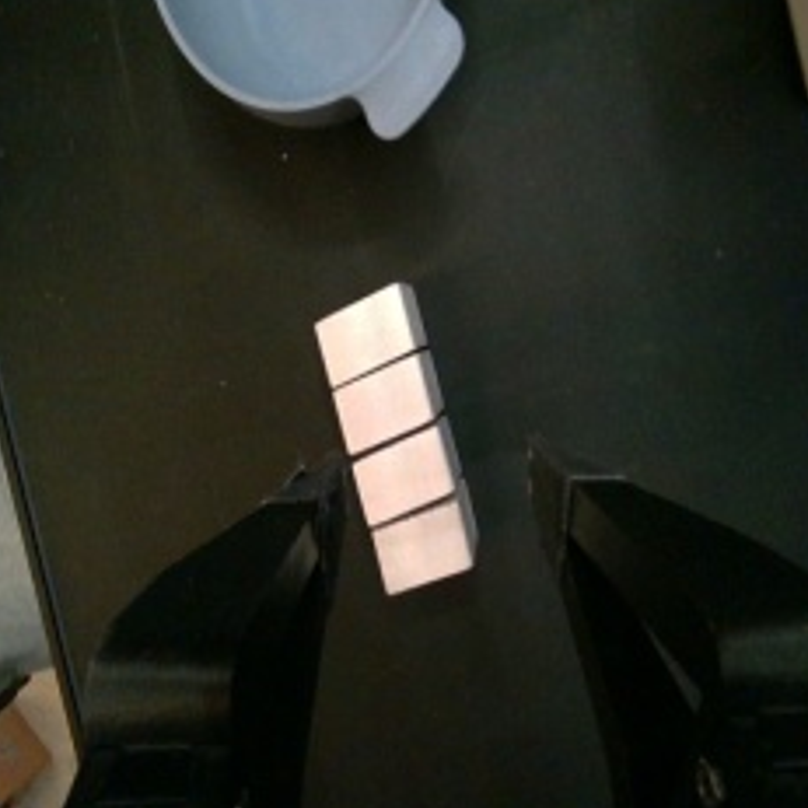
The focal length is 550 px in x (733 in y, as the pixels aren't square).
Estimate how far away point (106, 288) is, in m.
0.282
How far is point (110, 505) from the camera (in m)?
0.285
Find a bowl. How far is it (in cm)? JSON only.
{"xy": [306, 40], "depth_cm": 25.7}
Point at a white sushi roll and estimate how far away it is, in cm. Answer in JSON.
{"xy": [407, 473], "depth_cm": 22.1}
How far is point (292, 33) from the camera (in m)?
0.258
